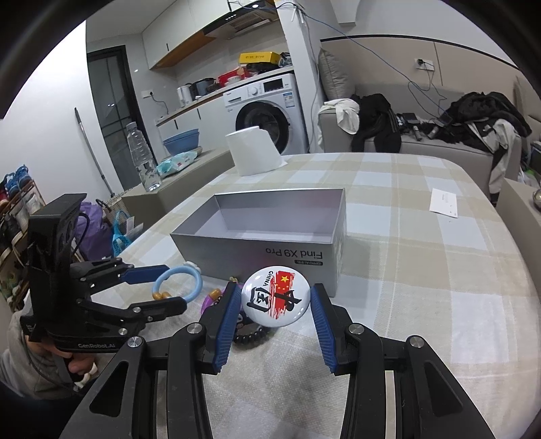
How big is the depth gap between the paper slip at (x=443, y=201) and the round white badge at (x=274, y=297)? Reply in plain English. It's 0.137 m deeper.
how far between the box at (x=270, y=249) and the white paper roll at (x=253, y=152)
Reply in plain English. About 0.404 m apart.
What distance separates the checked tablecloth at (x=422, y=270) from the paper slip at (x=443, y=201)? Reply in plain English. I get 0.172 m.
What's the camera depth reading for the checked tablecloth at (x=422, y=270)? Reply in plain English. 0.175 m or so.
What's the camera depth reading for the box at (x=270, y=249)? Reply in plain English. 0.171 m, roughly.
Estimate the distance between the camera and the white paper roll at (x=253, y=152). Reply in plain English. Roughly 0.503 m.
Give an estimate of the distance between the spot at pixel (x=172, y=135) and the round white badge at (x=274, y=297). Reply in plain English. Estimated: 2.405 m.
